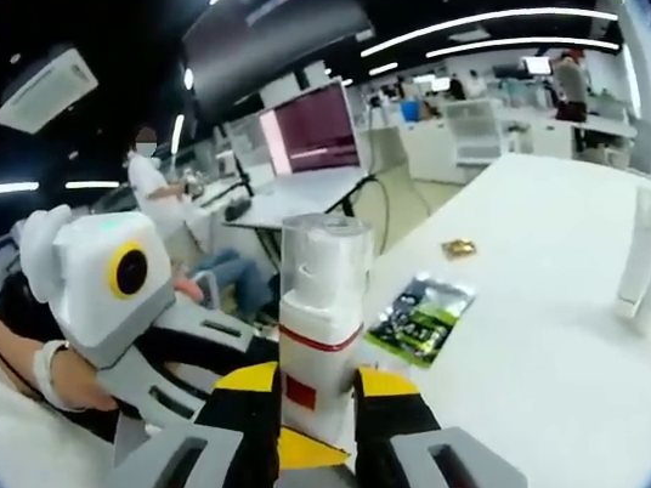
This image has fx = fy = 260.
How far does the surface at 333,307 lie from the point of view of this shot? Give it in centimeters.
8.2 centimeters

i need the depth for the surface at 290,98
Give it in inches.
24.3 inches

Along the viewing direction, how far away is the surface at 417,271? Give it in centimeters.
44.6 centimeters

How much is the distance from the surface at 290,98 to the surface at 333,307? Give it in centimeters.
68.4 centimeters

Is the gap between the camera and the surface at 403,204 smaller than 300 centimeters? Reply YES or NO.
YES

